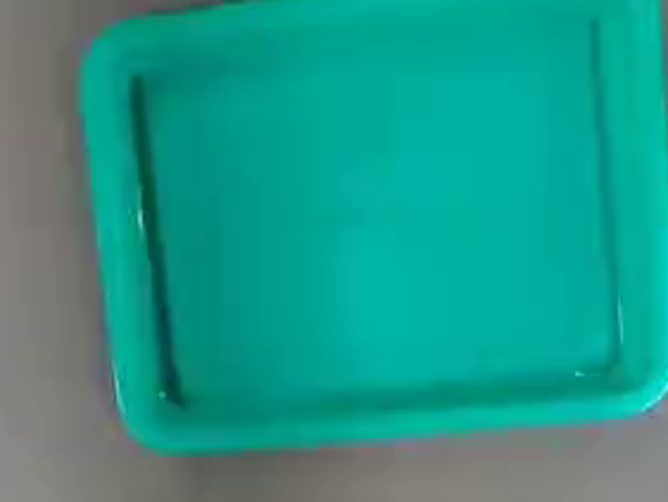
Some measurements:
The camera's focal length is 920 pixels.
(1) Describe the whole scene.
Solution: An empty teal-green rectangular tray with rounded corners lies on a plain grey-brown surface. It is seen from above at a slight tilt and fills most of the view.
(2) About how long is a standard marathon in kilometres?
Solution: About 42 kilometres
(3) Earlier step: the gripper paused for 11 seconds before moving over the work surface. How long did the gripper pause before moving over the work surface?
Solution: 11 seconds
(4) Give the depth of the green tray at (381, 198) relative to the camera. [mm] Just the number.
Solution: 583
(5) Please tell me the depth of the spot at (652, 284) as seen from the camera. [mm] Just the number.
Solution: 569
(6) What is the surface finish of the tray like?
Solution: It looks smooth and plain, with a few small shiny highlights near the inner edges.
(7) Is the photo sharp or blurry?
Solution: The photo is rather blurry, with soft edges and little fine detail.
